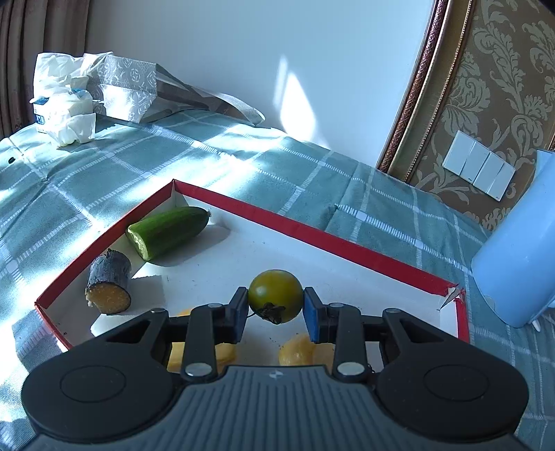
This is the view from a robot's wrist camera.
What's the straight distance from point x=147, y=393 over to point x=207, y=205 (centimeters)? Answer: ~22.4 cm
Distance from camera to point x=398, y=101 minus distance to point x=207, y=205: what is it (centimeters)? Answer: ~22.3 cm
Need depth of point x=125, y=428 from the camera. Measure in centimeters. Answer: ~3.3 cm
Which of point x=440, y=289 and point x=153, y=123 is at the front, depth-wise? Answer: point x=440, y=289
Please give distance of point x=278, y=249 from point x=440, y=289. Measure in centimeters. Answer: ~17.1 cm
Depth reading at point x=278, y=249 (centimeters)? Answer: ~24.9 cm
what is distance of point x=147, y=393 to the camera
Measure in centimeters. Answer: ~4.4 cm
Between point x=125, y=428 and point x=153, y=123, what's the distance (centimeters)? Answer: ~49.5 cm
